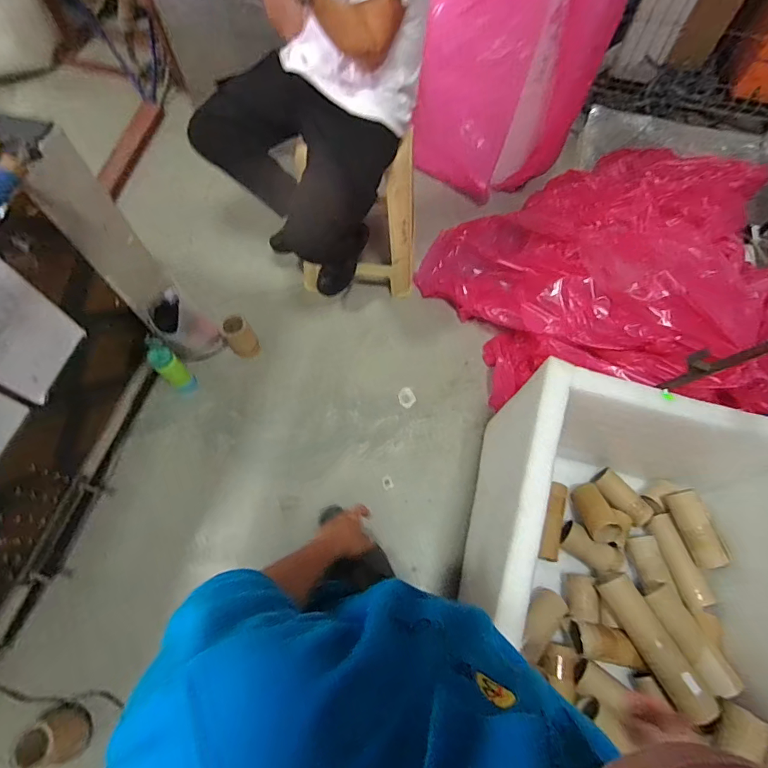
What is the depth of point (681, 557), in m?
1.141
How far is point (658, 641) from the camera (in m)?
0.982
